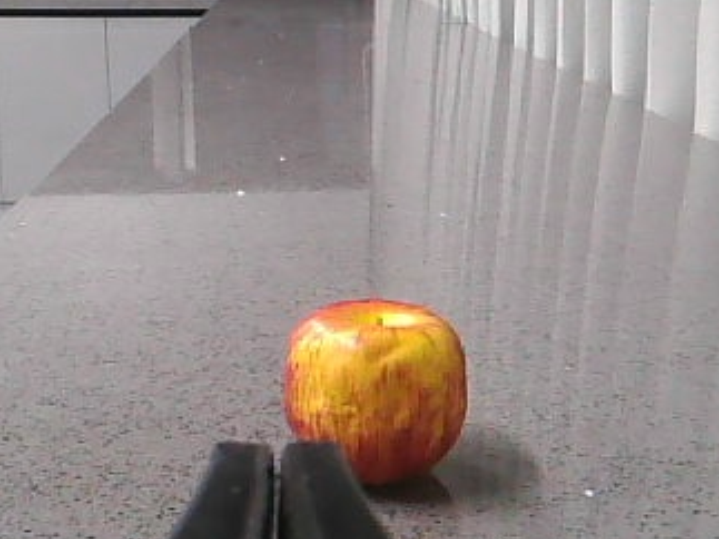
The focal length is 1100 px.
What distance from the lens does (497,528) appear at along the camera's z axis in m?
0.399

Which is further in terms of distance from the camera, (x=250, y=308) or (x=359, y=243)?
(x=359, y=243)

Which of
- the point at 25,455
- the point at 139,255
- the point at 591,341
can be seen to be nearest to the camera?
the point at 25,455

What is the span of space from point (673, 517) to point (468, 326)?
21.1 centimetres

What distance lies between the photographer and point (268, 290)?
2.170 feet

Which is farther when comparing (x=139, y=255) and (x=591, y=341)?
(x=139, y=255)

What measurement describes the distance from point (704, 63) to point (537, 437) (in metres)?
0.816

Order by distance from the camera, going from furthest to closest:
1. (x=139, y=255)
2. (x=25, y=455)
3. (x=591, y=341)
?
(x=139, y=255) > (x=591, y=341) > (x=25, y=455)

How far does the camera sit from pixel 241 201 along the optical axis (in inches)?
34.96

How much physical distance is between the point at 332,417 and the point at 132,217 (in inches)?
18.65

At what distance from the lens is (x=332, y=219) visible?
0.835 metres

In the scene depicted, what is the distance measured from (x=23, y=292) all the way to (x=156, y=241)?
0.132 meters

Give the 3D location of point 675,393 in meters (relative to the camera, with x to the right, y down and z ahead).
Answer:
(0.145, 0.057, 0.523)

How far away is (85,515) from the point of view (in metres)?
0.399

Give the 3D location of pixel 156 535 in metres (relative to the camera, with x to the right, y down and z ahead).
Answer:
(-0.072, 0.095, 0.388)

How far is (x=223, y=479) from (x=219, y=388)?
0.409m

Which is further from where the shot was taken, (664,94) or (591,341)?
(664,94)

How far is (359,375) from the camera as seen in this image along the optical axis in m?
0.400

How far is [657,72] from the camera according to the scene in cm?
133.0

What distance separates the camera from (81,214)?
2.769 feet

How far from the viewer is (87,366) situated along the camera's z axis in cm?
54.0

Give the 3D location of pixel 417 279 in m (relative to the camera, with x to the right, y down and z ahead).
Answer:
(0.036, 0.006, 0.690)

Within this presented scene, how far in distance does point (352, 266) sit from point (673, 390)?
0.247 meters
